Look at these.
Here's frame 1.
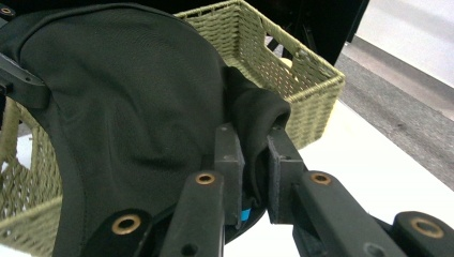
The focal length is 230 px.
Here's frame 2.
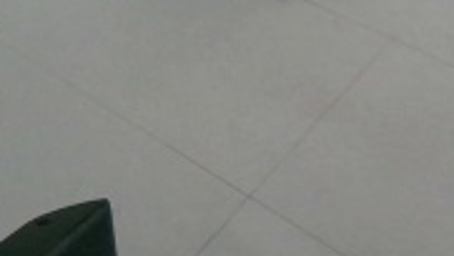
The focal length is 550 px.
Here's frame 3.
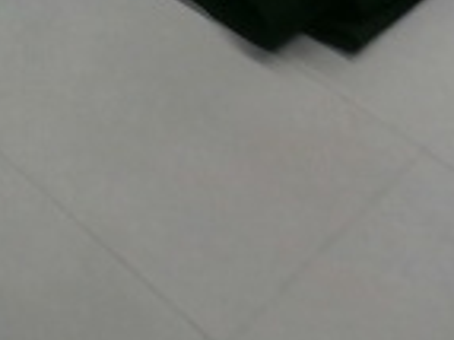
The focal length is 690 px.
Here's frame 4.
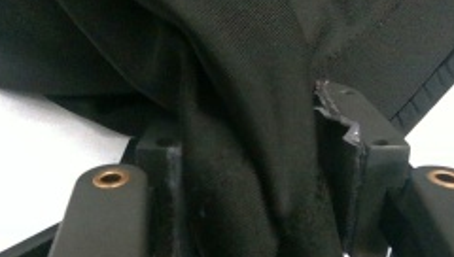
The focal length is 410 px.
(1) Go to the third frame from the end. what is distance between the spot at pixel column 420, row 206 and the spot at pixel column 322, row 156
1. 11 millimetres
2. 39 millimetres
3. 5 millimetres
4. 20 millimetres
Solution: 2
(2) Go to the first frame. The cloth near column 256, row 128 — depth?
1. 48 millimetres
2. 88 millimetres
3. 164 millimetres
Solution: 2
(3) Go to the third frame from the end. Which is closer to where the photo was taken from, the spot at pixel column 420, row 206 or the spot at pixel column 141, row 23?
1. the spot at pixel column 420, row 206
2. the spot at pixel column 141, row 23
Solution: 1
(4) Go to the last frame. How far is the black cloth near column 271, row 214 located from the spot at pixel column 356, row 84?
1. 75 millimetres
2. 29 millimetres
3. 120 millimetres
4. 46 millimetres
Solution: 4
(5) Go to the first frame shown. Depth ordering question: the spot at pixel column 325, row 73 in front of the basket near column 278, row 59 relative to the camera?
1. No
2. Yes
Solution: 2
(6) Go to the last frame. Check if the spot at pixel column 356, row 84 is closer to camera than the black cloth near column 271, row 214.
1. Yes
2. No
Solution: 2
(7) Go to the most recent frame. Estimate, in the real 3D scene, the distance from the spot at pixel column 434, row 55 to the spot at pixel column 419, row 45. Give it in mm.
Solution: 6 millimetres
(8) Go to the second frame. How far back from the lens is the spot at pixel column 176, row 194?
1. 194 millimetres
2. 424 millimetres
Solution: 1
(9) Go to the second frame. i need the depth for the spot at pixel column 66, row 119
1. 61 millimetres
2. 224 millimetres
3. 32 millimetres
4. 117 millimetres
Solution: 2
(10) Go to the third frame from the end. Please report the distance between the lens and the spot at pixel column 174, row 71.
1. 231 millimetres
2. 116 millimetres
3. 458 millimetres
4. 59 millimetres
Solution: 1
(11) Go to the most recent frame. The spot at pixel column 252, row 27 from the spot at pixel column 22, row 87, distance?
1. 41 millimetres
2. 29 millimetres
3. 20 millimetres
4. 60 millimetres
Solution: 4
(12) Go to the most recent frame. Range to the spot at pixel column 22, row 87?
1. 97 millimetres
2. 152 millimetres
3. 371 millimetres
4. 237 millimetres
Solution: 1
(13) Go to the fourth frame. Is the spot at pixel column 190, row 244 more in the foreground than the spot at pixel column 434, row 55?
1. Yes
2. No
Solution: 1
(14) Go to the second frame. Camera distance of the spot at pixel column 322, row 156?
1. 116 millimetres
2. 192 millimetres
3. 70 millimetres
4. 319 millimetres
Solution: 2
